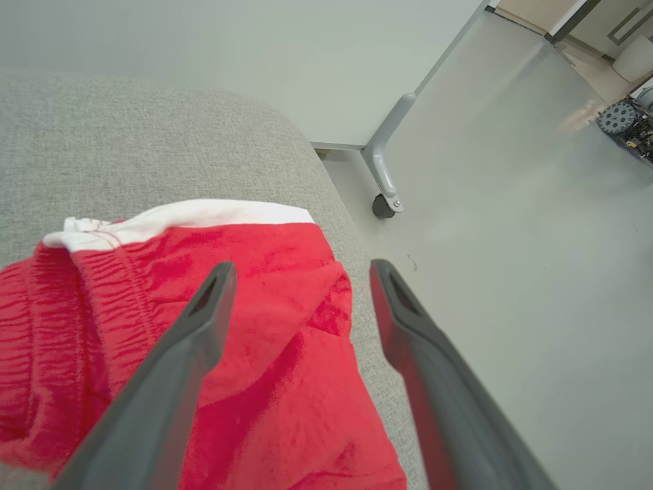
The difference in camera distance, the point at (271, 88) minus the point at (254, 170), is 35.4 cm.
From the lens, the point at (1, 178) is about 16.6 cm away.
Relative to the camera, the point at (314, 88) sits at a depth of 67.1 cm.
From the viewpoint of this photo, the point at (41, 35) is 39.4 cm away.
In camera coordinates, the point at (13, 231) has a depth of 15.6 cm.
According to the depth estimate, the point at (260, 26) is 51.9 cm from the camera.
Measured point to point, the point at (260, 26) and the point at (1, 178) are 47.6 cm apart.
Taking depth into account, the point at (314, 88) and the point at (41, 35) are 45.0 cm apart.
